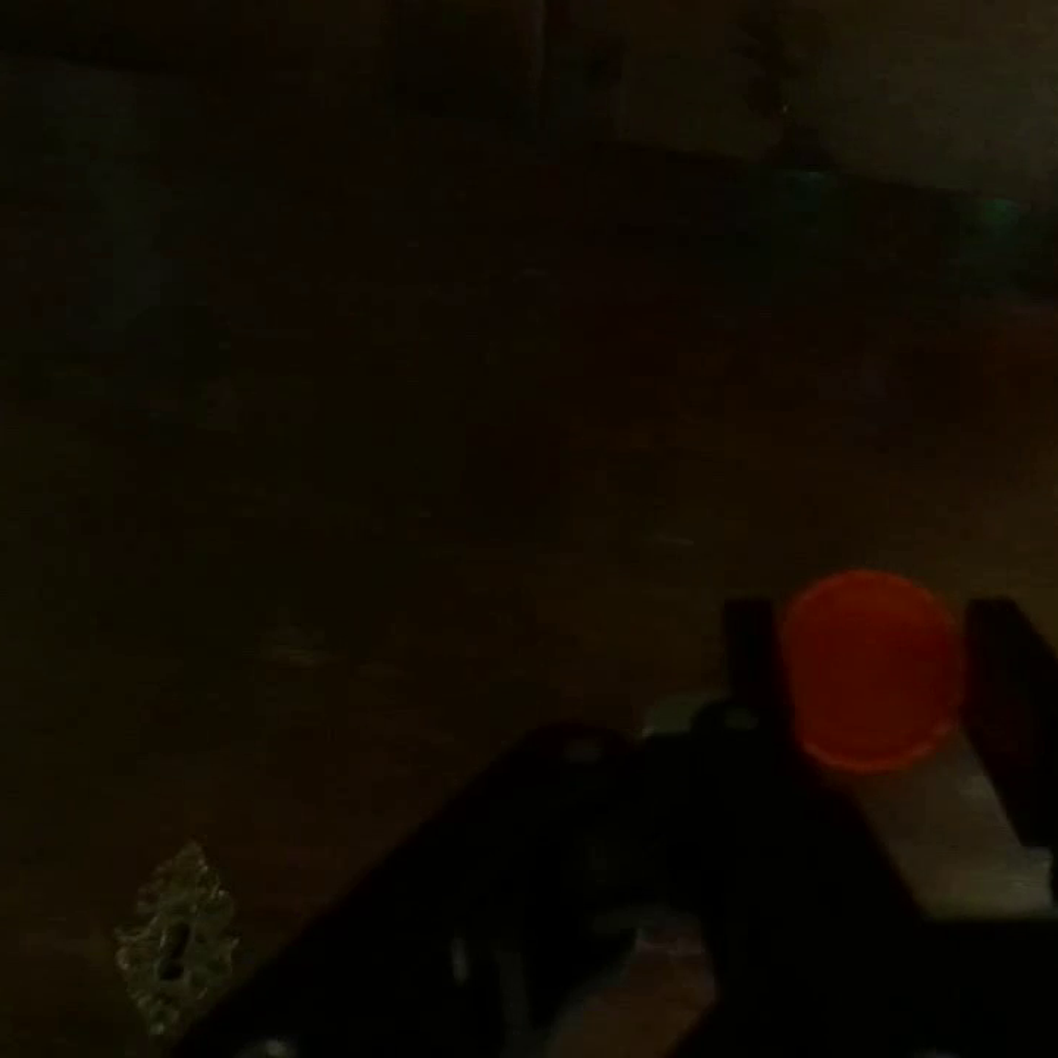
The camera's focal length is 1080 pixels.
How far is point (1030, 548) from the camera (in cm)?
36.5
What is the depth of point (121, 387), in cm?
37.5
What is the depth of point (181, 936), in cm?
34.1
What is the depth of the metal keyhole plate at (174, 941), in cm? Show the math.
Actual size ≈ 3.8 cm
Edge pixels: (119, 971), (232, 917)
Apparent size = √((232 − 119)² + (971 − 917)²) = 125 px
Depth = focal length × actual size ÷ apparent size = 1080 × 3.8 ÷ 125 = 32.8 cm
